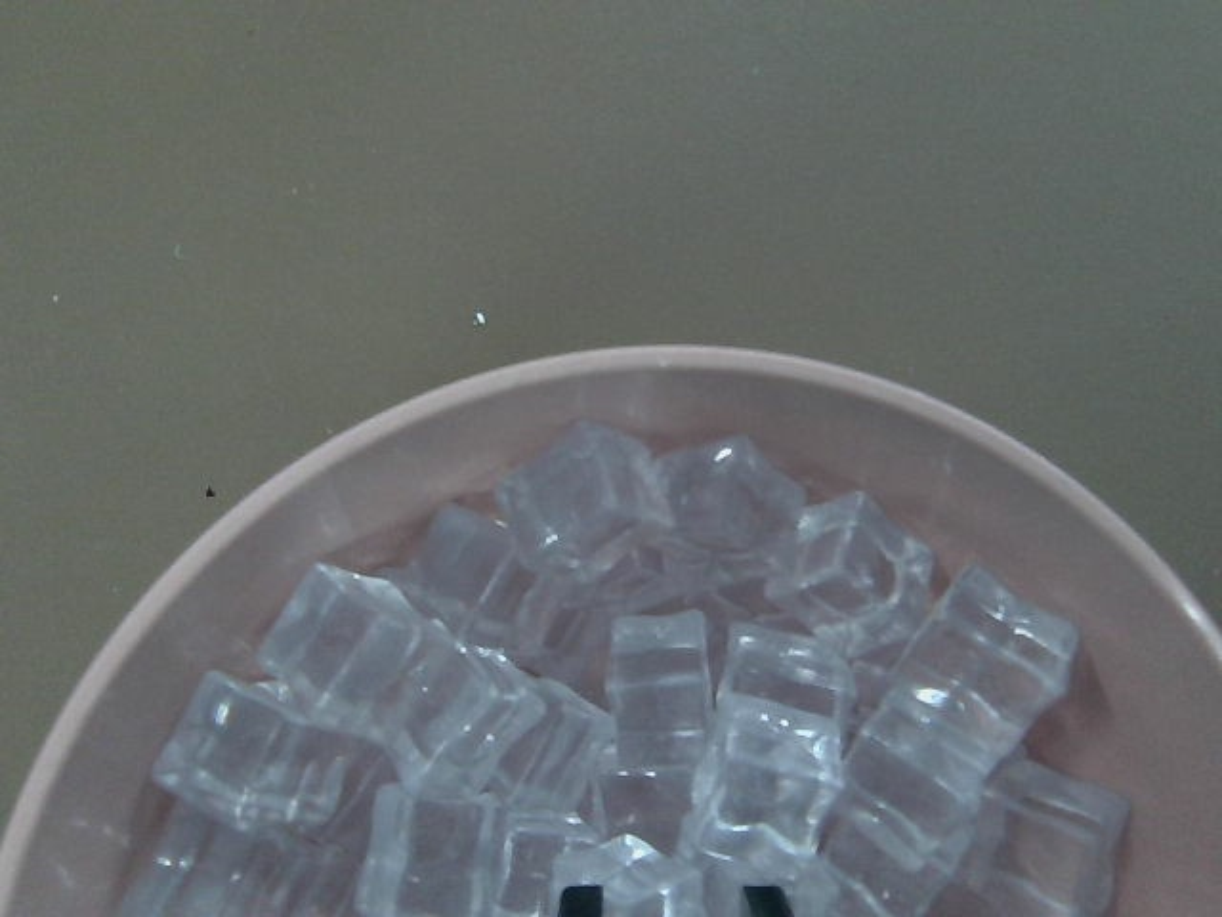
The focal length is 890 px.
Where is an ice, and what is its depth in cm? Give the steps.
Position in the image: (659, 692)
Edge pixels: (659, 616), (659, 767)
Size in the image = 767 - 616 = 151 px
Actual size ≈ 3.0 cm
Depth = focal length · actual size / size in the image = 890 · 3.0 / 151 = 17.7 cm
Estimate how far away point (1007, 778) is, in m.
0.171
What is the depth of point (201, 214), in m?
0.233
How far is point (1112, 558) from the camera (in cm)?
14.4
